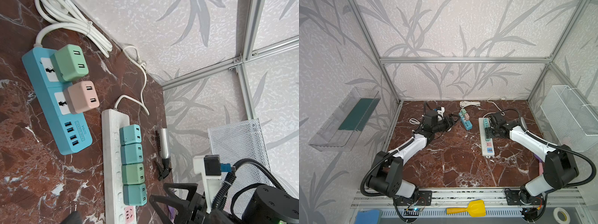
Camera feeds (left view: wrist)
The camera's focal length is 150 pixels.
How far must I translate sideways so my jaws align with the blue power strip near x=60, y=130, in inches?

Probably 5.3 in left.

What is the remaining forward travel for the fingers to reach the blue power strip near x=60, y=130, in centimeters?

15.8 cm in the pointing direction.

